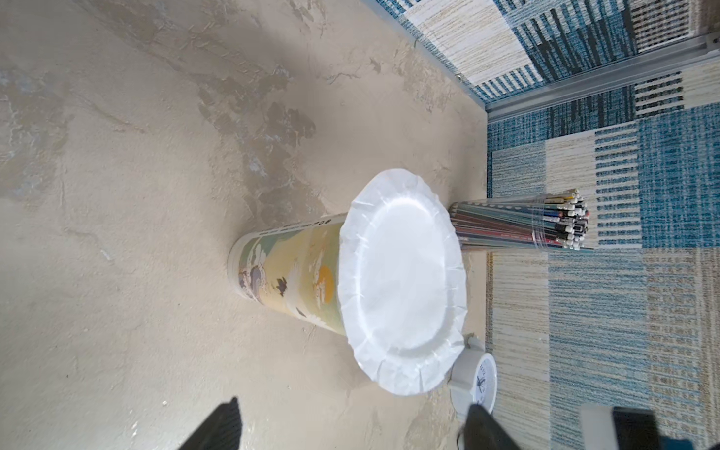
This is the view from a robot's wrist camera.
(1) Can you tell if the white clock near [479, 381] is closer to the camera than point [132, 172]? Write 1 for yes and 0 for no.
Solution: 0
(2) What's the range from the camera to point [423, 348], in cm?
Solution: Looks like 18.2 centimetres.
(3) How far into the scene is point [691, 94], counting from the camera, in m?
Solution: I'd estimate 0.557 metres.
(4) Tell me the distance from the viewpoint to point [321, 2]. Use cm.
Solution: The camera is 39.1 centimetres from point [321, 2].
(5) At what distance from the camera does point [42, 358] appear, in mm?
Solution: Roughly 198 millimetres from the viewpoint.
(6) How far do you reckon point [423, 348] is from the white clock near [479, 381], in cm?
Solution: Roughly 47.0 centimetres.
